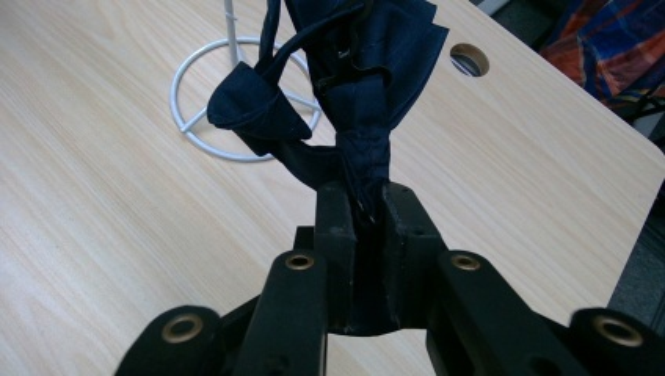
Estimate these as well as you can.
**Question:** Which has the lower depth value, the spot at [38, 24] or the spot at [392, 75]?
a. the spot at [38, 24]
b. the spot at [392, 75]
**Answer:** b

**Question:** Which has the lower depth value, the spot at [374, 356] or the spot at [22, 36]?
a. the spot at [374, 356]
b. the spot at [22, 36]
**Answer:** a

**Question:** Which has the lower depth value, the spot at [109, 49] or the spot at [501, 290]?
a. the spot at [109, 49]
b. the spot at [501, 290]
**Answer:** b

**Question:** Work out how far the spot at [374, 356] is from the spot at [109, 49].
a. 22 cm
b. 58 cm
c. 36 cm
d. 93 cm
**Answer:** c

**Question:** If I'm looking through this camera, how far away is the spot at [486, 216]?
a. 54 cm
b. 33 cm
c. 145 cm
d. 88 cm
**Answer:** b

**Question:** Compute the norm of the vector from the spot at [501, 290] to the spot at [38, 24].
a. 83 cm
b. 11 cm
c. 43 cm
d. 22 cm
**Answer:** c

